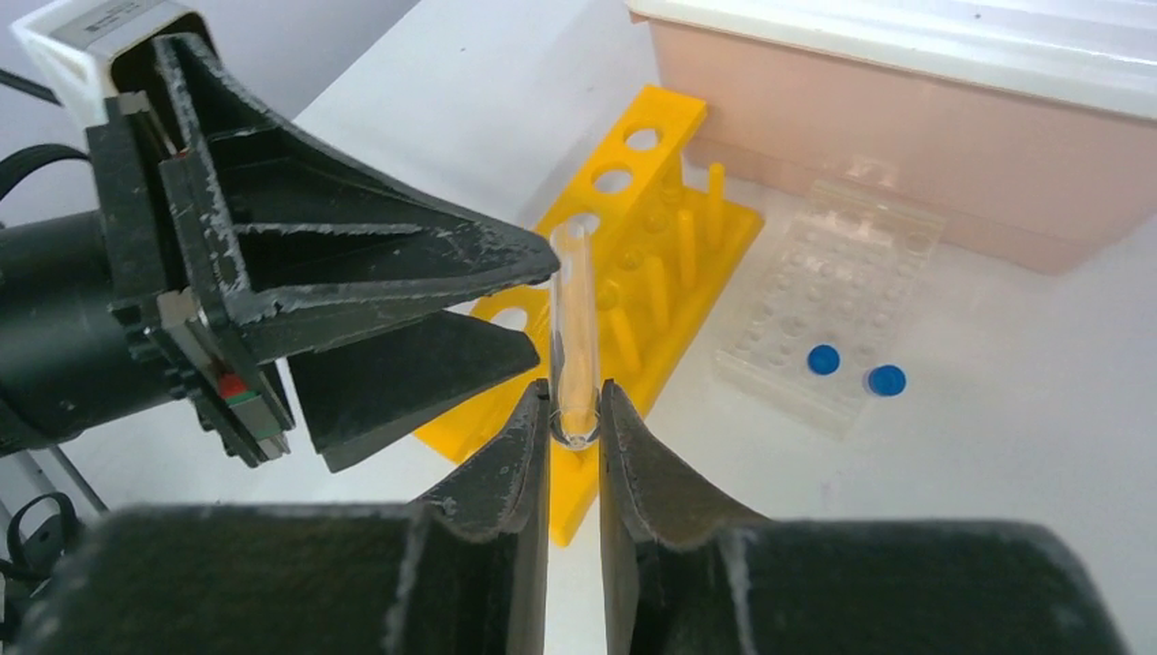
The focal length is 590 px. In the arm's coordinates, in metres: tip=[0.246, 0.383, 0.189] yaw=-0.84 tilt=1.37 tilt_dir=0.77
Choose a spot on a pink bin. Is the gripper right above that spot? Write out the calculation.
Pink bin: pixel (966, 105)
Going straight down, the gripper lands at: (577, 394)
Gap right in the picture: about 0.156 m
Gap up in the picture: about 0.145 m
Picture right, in the arm's axes = (cos(yaw), sin(yaw)) = (cos(-0.84), sin(-0.84)) = (0.667, -0.745)
Picture up, in the arm's axes = (-sin(yaw), cos(yaw)) = (0.745, 0.667)
Move = gap right * picture right + gap up * picture up = 0.156 * (0.667, -0.745) + 0.145 * (0.745, 0.667) = (0.212, -0.020) m
Target = tip + move = (0.246, 0.383) + (0.212, -0.020) = (0.458, 0.363) m
Length of the move = sqrt(0.212^2 + (-0.020)^2) = 0.213 m
Lined up (within 0.02 m)? 0.213 >= 0.02, so no
